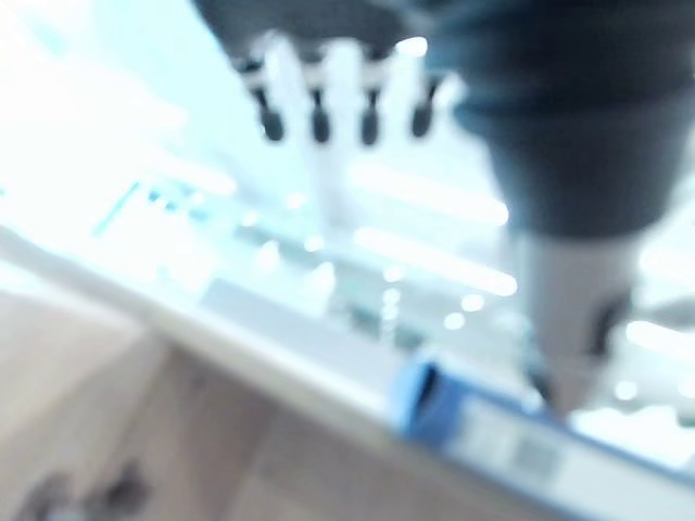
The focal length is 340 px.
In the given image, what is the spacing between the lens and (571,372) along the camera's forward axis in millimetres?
157

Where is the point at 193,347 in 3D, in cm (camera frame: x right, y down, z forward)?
(-12.1, 5.0, 25.4)

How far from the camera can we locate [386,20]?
0.07 meters

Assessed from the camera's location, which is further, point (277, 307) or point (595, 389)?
point (277, 307)

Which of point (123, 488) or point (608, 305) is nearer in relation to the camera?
point (608, 305)

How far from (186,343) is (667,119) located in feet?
0.89

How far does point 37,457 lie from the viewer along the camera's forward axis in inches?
6.96

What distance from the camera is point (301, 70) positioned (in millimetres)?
106

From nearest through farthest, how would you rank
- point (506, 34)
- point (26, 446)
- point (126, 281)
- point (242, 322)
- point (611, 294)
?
point (506, 34), point (611, 294), point (26, 446), point (126, 281), point (242, 322)

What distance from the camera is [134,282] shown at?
0.21 meters

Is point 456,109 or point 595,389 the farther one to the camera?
point 595,389

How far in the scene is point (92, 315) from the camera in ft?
0.60

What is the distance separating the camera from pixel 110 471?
0.749ft

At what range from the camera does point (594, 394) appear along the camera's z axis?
0.18m

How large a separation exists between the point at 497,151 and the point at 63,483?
27.8cm

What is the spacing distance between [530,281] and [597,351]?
0.197 ft

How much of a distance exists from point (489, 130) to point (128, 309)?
0.22 m

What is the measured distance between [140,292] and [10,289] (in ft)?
0.20

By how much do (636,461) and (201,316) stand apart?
0.935ft

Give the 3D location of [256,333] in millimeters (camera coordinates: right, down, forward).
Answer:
(-75, 40, 258)

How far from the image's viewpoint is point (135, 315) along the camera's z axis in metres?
0.21

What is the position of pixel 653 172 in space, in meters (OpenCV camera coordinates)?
(0.063, -0.023, 0.072)

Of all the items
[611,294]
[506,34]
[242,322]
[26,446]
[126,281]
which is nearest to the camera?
[506,34]
